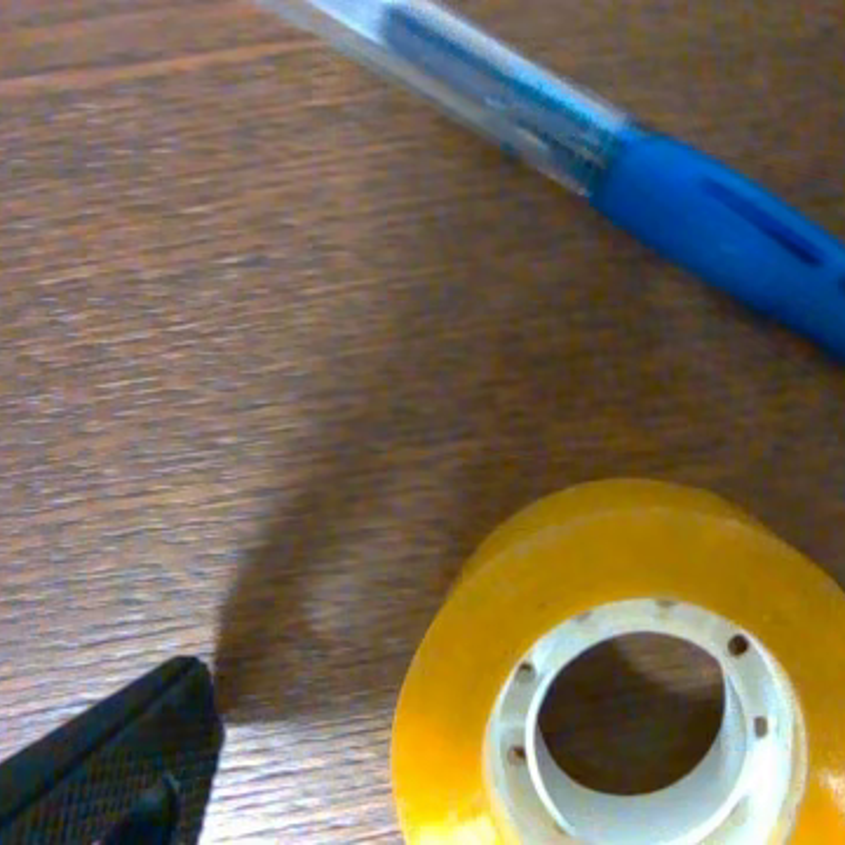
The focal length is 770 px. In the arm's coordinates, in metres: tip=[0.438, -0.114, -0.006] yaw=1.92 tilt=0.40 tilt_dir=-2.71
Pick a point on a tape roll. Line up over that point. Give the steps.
Tape roll: at (623, 559)
Going straight down, the gripper lands at: (530, 693)
Gap right in the image ~ 0.009 m
Gap up in the image ~ 0.023 m
Image right, in the arm's axes = (cos(yaw), sin(yaw)) = (cos(1.92), sin(1.92)) = (-0.342, 0.940)
Image up, in the arm's axes = (-sin(yaw), cos(yaw)) = (-0.940, -0.342)
Move = gap right * image right + gap up * image up = 0.009 * (-0.342, 0.940) + 0.023 * (-0.940, -0.342) = (-0.025, 0.001) m
New position = tip + move = (0.438, -0.114) + (-0.025, 0.001) = (0.413, -0.113) m
Distance to move = sqrt((-0.025)**2 + 0.001**2) = 0.025 m
Already lined up (within 0.02 m)? 0.025 >= 0.02, so no
